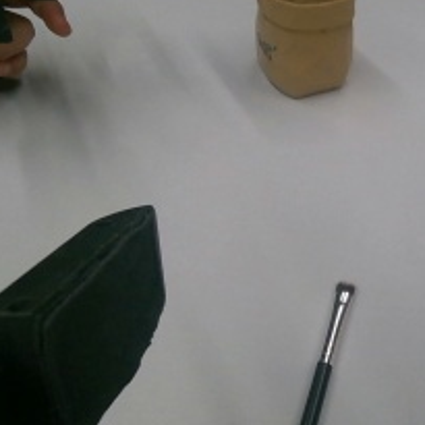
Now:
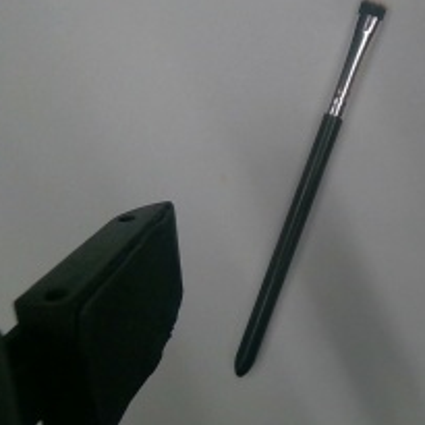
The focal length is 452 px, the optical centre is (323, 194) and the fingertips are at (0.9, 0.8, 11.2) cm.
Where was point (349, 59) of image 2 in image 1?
[332, 322]
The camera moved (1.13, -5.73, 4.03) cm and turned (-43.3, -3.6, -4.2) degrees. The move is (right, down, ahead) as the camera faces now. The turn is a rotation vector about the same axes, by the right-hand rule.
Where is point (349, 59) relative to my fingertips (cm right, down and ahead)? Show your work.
Same point in image 1: (332, 322)
Lens distortion: small
Without the rotation = (332, 322) rotated by (43.3, 3.6, 4.2) degrees = (368, -40)
Disparity in y = -40 − 59 = -99 px
Pixels from centre = -40 − 194 = -234 px
Depth = (focal length × move down − pixels from centre × move ahead) ÷ disparity = (452 × (-5.73) − (-234) × 4.03) ÷ (-99) = (-2589.96 − (-943.02)) ÷ (-99) = -1646.94 ÷ (-99) = 16.6 cm
Right of the camera = (x − centre x) × depth ÷ focal length = (349 − 323) × 16.6 ÷ 452 = 1.0 cm
Down from the camera = (y − centre y) × depth ÷ focal length = (59 − 194) × 16.6 ÷ 452 = -5.0 cm
Offset = (right, down, depth) − fingertips = (1.0, -5.0, 16.6) − (0.9, 0.8, 11.2) = (0.1, -5.8, 5.4) cm
Between the fingers? no
